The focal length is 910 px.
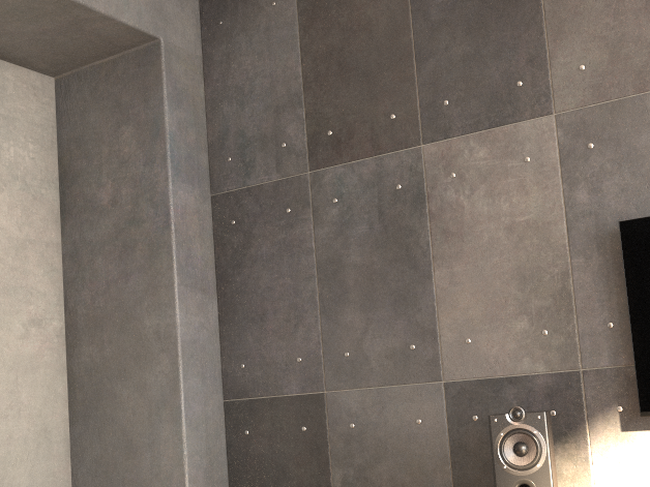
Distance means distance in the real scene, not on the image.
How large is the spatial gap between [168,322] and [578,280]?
1.86 meters

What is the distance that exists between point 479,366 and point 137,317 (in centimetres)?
166

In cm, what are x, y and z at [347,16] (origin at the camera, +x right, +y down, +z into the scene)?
(10, -104, 425)

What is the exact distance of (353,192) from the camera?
4.12m

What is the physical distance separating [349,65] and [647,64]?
1326mm

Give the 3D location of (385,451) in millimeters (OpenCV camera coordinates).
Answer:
(261, 896, 3887)

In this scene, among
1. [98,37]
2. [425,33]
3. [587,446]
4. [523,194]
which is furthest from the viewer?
[98,37]

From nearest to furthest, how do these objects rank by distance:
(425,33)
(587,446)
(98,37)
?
(587,446) < (425,33) < (98,37)

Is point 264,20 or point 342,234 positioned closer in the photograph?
point 342,234

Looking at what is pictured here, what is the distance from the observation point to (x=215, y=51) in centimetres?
465

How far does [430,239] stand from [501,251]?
1.08 ft

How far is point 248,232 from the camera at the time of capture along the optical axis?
4.41 m

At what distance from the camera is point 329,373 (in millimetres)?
4083

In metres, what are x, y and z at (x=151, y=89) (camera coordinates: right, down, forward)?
(-0.83, -0.74, 4.45)

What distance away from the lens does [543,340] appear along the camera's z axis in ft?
11.7

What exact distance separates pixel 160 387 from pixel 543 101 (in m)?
2.11

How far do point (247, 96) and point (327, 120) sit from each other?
0.49 m

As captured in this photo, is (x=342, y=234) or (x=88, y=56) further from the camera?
(x=88, y=56)

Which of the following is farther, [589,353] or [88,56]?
[88,56]

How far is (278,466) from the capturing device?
4170mm

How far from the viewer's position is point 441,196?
153 inches

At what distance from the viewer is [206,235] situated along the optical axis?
449 cm

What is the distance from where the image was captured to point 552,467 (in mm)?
3072
